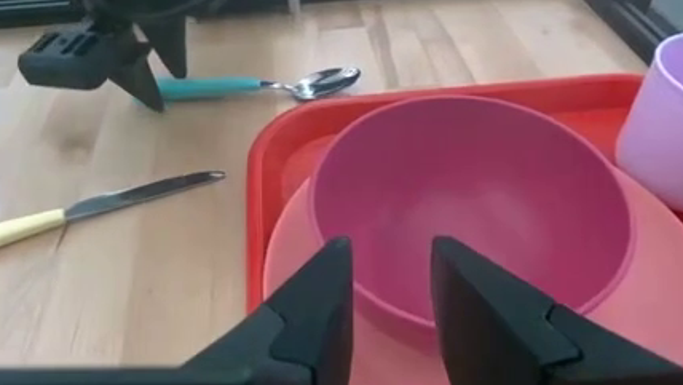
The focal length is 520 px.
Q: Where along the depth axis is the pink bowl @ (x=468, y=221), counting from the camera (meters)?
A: 0.290 m
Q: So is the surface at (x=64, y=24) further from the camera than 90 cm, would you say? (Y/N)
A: N
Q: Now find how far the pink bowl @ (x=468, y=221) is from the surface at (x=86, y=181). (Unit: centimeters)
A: 27.0 cm
